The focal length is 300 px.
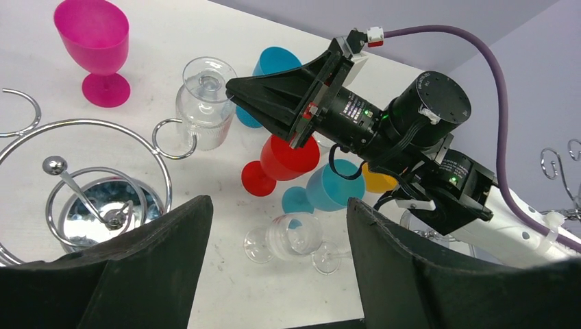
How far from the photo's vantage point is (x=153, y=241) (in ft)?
0.29

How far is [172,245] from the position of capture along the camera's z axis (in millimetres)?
100

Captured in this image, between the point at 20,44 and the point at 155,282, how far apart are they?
2.048 feet

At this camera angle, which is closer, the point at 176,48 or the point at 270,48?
the point at 270,48

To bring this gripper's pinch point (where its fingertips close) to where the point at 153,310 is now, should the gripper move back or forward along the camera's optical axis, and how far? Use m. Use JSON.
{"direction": "back", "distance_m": 0.063}

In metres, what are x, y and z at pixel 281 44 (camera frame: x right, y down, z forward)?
(-0.019, -0.309, 0.737)

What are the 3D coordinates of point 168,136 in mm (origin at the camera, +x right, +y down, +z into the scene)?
(-223, -60, 549)

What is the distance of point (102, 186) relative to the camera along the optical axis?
46.3cm

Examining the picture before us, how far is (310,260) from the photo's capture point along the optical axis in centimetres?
59.2

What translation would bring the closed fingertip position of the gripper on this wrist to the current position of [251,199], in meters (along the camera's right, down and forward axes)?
(-0.068, 0.045, 0.430)

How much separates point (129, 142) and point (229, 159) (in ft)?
0.59

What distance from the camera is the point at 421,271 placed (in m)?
0.07

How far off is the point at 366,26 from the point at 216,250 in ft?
2.22

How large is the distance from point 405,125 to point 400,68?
29.32 inches

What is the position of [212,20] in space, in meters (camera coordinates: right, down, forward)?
(-0.175, -0.335, 0.671)

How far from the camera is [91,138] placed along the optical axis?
19.39 inches

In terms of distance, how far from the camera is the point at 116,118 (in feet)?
1.70

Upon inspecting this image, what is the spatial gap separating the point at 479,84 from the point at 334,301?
2.581 ft

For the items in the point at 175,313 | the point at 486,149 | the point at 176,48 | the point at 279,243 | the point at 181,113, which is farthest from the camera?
the point at 486,149

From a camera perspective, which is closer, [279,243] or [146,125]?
[279,243]

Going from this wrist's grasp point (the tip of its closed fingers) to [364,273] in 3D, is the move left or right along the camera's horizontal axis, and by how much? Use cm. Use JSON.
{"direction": "right", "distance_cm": 3.4}

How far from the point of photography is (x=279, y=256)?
0.43 m

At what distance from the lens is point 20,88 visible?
0.47 m

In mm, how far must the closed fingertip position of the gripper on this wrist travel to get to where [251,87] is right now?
188

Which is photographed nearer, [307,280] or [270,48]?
[270,48]

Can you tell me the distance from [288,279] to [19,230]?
0.43 meters

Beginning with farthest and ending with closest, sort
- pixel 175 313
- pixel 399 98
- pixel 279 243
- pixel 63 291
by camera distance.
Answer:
1. pixel 279 243
2. pixel 399 98
3. pixel 175 313
4. pixel 63 291
